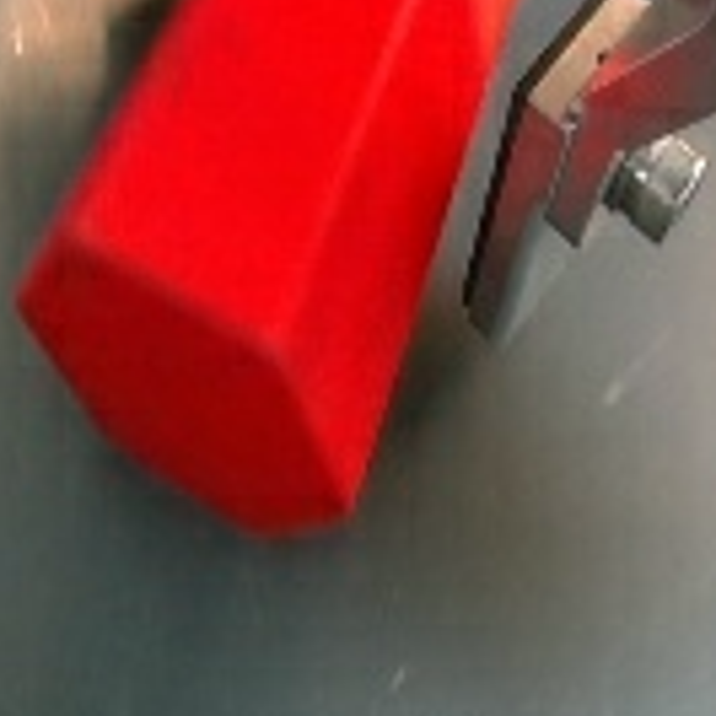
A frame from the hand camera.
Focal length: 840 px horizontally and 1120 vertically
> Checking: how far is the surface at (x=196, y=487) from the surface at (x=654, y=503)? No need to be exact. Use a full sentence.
A straight line from the surface at (x=196, y=487) to the surface at (x=654, y=503) would be 3 in long.
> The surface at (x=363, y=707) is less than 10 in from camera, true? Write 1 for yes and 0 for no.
1
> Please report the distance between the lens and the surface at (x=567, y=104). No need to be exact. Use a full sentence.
By my estimate, the surface at (x=567, y=104) is 4 in from the camera.
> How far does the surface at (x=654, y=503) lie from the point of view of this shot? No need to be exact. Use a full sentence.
The range from the camera to the surface at (x=654, y=503) is 6 in.
